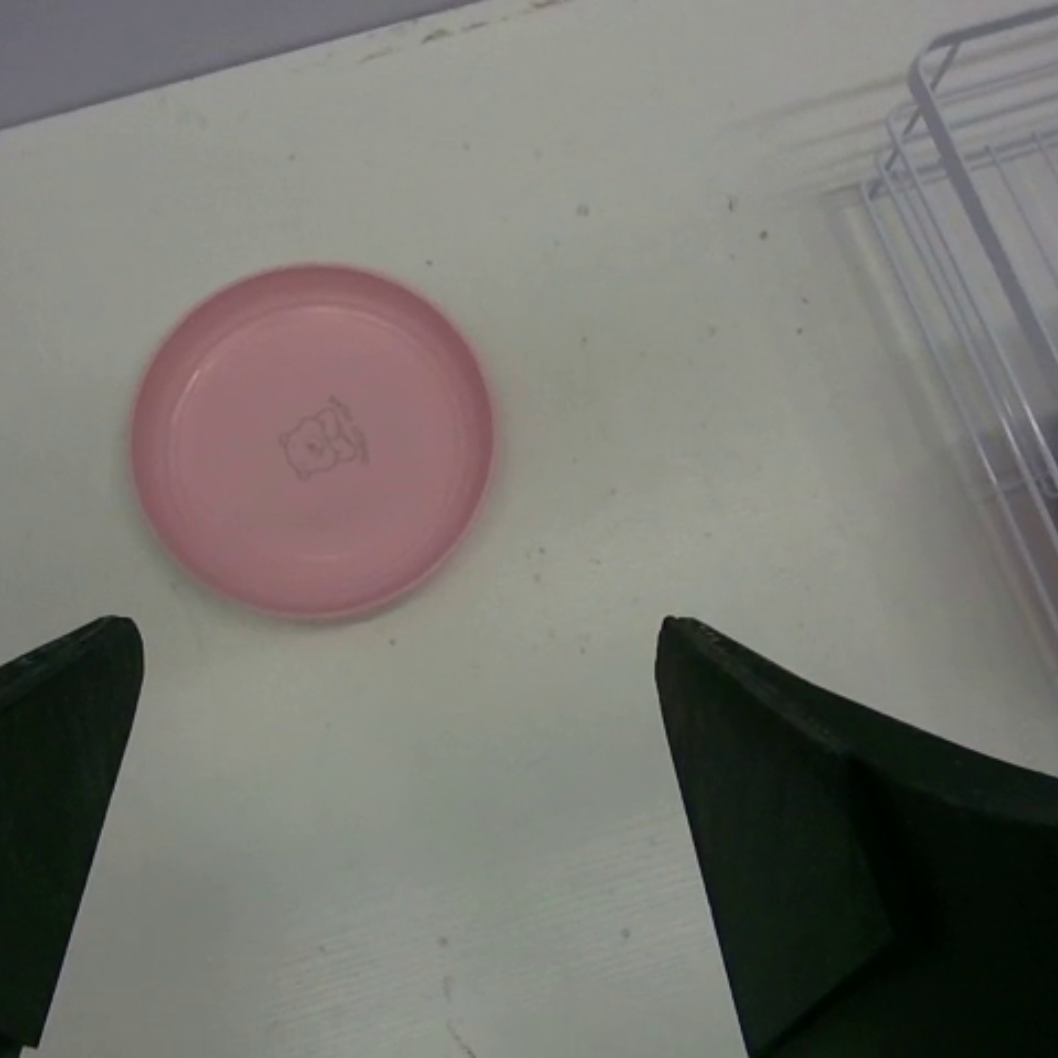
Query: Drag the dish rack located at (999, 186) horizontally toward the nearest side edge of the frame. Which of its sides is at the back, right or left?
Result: left
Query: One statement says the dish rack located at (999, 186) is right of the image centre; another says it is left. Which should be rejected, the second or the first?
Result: the second
